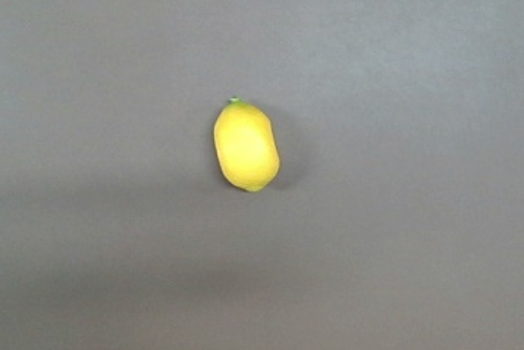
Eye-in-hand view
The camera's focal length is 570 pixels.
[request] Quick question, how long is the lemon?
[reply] 9.0 centimetres
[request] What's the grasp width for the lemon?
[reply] 5.5 centimetres
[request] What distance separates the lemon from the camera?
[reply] 53.2 centimetres
